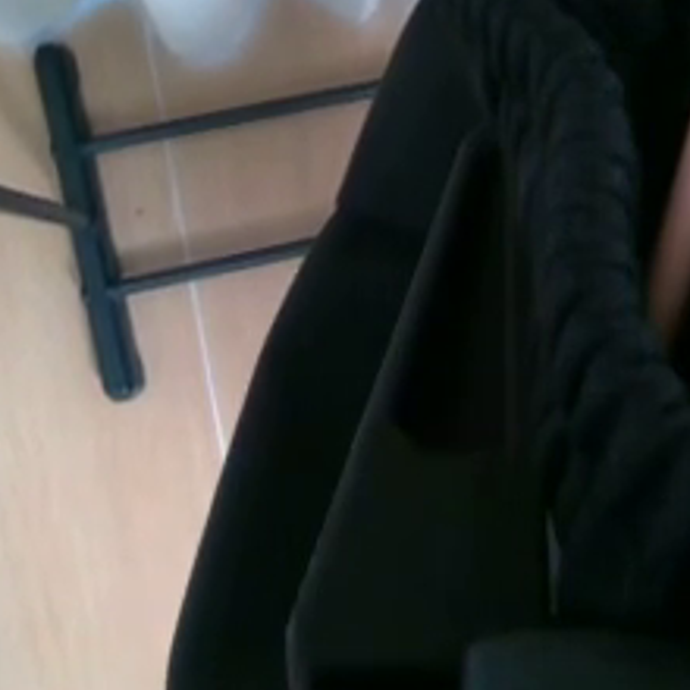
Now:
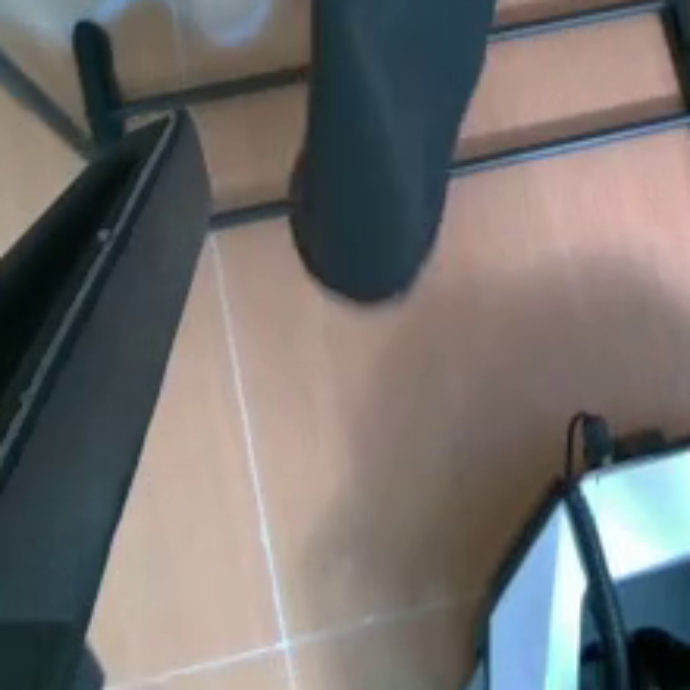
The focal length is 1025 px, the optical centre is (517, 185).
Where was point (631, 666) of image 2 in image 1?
out of view
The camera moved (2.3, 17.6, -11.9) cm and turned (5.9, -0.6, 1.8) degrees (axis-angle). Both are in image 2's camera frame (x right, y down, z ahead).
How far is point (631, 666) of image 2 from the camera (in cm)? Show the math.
Match in image 1: out of view, so can't triangulate
Depth by eye ≈ 102.5 cm
